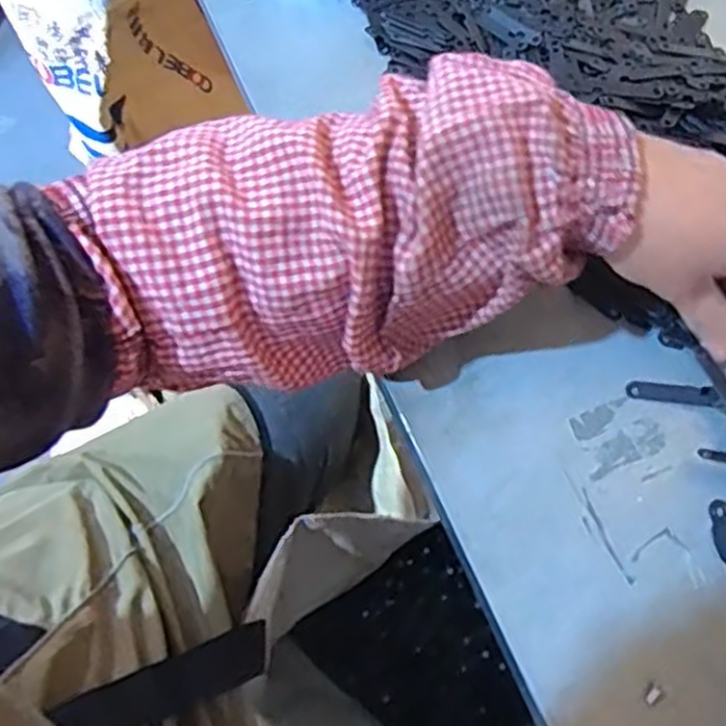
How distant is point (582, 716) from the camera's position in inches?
12.45

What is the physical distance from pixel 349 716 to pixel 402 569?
5.15 inches

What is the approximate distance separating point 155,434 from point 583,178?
0.452 m

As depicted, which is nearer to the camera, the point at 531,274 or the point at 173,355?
the point at 531,274

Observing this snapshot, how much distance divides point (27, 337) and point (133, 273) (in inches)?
1.74

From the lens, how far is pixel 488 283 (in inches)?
12.17

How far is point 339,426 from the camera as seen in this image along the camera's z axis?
2.282 feet

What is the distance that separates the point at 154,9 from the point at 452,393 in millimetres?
1086

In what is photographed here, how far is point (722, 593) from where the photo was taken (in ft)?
1.072

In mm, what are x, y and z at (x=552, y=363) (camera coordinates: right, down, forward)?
(97, -2, 372)

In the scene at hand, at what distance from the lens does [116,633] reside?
0.491 meters

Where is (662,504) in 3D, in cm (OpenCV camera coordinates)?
(13.9, 6.2, 34.4)

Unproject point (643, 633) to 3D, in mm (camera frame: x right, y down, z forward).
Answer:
(119, 109, 325)

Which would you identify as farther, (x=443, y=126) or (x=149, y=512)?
(x=149, y=512)

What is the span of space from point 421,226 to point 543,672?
188 millimetres

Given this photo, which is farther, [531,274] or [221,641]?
[221,641]

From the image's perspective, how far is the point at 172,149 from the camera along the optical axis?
0.302 m

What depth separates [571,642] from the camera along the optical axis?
1.069 ft

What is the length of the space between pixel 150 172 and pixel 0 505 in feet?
1.278

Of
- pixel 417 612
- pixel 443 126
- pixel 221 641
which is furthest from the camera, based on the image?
pixel 417 612

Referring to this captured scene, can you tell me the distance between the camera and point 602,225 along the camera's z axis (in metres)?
0.285

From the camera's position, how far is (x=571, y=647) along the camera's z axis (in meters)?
0.325

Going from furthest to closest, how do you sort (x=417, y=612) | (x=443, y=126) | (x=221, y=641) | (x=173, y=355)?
1. (x=417, y=612)
2. (x=221, y=641)
3. (x=173, y=355)
4. (x=443, y=126)
